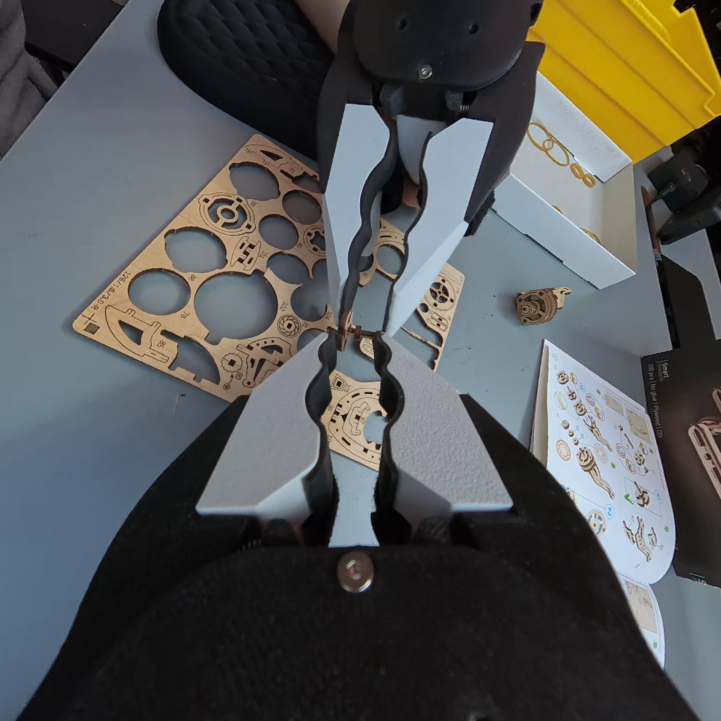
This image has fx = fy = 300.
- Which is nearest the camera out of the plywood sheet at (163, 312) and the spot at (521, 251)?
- It looks like the plywood sheet at (163, 312) is nearer.
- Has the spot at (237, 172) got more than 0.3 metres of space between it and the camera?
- nope
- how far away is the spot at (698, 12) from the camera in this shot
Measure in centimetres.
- Its depth is about 178 centimetres.
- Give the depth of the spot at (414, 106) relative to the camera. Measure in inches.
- About 6 inches from the camera.
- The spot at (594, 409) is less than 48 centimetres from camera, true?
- yep
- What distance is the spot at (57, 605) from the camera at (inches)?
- Somewhere near 5 inches.
